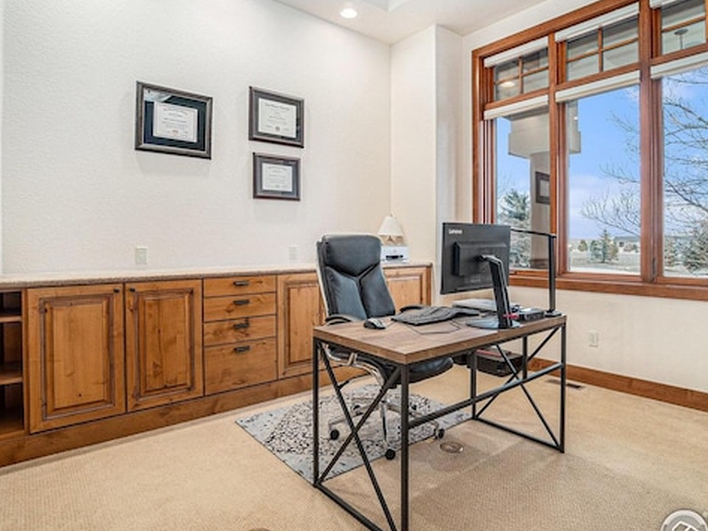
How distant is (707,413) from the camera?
9.66 feet

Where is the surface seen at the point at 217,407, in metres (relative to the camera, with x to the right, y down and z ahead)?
(-0.92, 0.96, 3.09)

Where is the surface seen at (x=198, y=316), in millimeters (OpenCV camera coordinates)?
(-1003, 329, 2960)

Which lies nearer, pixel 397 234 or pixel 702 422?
pixel 702 422

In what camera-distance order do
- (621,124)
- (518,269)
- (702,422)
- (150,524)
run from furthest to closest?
(518,269) → (621,124) → (702,422) → (150,524)

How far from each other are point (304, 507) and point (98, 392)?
143 cm

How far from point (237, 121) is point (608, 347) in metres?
3.42

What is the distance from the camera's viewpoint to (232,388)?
3.13m

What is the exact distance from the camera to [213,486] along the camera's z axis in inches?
85.5

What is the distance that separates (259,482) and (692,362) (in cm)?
292

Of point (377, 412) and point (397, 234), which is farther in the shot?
point (397, 234)

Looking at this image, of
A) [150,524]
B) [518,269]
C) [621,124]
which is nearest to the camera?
[150,524]

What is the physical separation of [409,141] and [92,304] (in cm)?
316

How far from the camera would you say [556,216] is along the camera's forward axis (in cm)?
384

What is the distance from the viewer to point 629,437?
261 cm

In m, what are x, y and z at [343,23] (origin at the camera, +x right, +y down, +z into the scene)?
(-0.09, -2.26, 4.24)

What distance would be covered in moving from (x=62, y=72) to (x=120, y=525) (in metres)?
2.65

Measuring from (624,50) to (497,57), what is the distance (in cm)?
112

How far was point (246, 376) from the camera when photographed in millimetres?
3193

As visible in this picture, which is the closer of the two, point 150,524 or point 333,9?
point 150,524

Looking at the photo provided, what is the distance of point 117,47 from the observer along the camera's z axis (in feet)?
10.2

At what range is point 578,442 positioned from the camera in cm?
257

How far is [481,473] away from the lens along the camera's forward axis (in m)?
2.25
